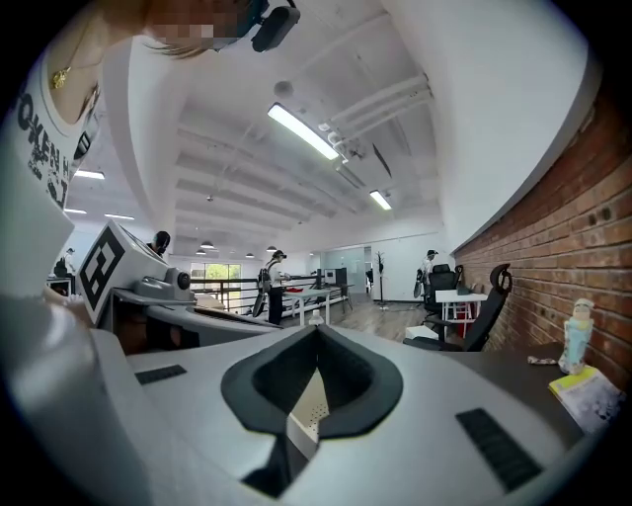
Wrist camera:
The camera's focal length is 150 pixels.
[request] What depth does the camera see the surface at [339, 285] at? Report lengths in m. Tell me briefly.
[reply] Close to 4.37m.
[request] What depth does the camera see the surface at [320, 254] at? Report lengths in m. Tell me briefly.
[reply] Close to 6.00m.
[request] What depth does the camera see the surface at [239, 208] at? Report lengths in m. Tell me briefly.
[reply] Close to 4.99m.
[request] What depth does the camera see the surface at [326, 226] at? Report lengths in m. Tell me briefly.
[reply] Close to 6.33m.
[request] What depth does the camera see the surface at [271, 216] at? Report lengths in m. Tell me briefly.
[reply] Close to 5.95m.
